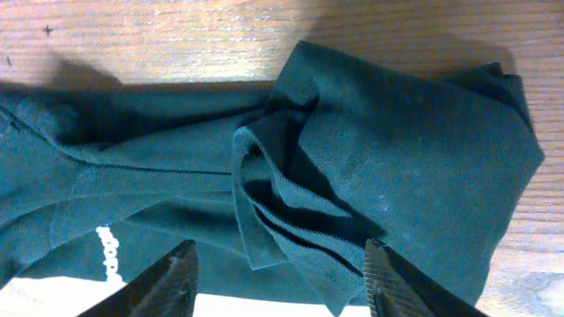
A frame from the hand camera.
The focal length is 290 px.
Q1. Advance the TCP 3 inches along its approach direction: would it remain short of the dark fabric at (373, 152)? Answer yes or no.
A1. no

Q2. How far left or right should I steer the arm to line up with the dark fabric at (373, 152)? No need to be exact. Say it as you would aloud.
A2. right: two inches

